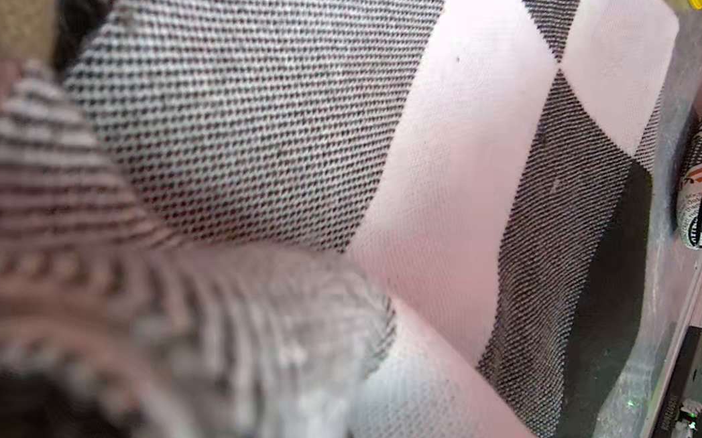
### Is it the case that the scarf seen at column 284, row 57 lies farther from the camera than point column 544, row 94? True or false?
False

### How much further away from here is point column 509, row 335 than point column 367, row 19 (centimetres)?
7.1 centimetres

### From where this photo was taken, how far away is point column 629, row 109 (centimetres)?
26.8 centimetres

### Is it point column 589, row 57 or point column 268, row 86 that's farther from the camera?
Point column 589, row 57

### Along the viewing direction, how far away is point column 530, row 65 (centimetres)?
18.7 centimetres

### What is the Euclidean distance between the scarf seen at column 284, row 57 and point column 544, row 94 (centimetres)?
14.1 centimetres

